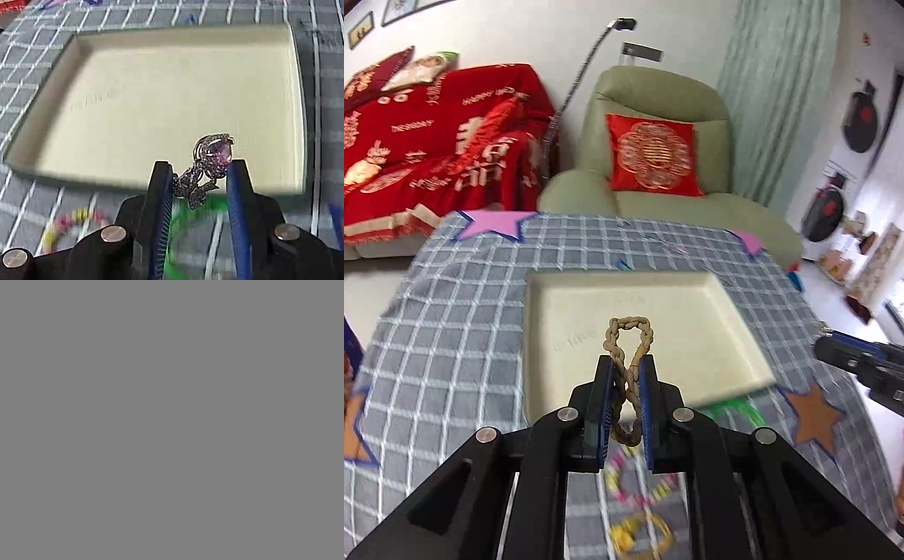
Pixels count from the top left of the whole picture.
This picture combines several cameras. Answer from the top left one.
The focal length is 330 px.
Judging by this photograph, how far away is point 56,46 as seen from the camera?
467 millimetres

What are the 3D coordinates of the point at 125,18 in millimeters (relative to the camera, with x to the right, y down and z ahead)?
(-71, -180, 463)

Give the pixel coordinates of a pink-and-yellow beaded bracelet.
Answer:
[68, 222]

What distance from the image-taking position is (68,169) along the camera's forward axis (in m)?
0.32

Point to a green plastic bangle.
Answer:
(185, 258)

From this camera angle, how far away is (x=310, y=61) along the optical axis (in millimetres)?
337

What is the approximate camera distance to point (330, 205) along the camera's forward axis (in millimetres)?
244

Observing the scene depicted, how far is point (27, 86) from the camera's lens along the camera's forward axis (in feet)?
1.39

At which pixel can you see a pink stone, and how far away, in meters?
(208, 159), 0.134 meters

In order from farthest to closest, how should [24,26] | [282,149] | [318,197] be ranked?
[24,26]
[282,149]
[318,197]

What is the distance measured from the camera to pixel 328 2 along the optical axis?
39.2cm

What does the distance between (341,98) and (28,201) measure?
13.31 inches

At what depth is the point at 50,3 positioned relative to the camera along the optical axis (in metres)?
0.56

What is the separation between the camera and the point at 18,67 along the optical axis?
45.5 cm

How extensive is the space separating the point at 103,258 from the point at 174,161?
0.758 ft

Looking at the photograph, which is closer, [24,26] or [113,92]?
[113,92]

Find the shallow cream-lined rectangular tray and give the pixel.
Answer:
(291, 67)

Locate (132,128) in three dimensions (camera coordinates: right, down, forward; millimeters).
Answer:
(-41, -11, 335)

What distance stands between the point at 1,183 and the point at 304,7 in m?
0.45

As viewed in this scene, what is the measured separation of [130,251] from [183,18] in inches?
15.98

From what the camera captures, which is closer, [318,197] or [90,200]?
[318,197]
